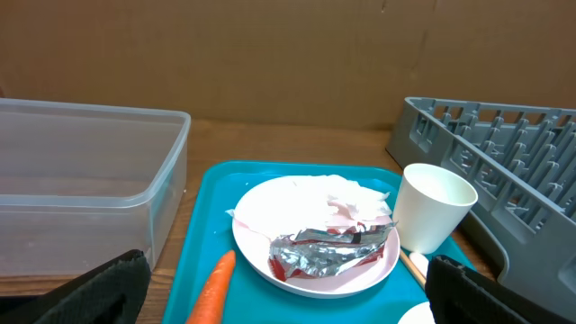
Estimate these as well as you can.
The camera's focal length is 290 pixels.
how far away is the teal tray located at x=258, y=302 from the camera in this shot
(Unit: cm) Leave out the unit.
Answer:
25.8
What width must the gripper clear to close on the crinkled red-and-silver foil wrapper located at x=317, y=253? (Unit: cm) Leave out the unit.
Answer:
4.1
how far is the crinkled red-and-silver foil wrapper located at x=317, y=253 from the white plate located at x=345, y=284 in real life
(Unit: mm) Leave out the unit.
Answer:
42
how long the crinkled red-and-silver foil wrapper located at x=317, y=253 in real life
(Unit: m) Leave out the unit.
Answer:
0.111
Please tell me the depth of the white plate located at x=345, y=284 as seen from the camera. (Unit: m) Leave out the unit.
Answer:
0.277
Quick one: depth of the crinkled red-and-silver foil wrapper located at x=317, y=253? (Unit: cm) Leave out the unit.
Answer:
27.2
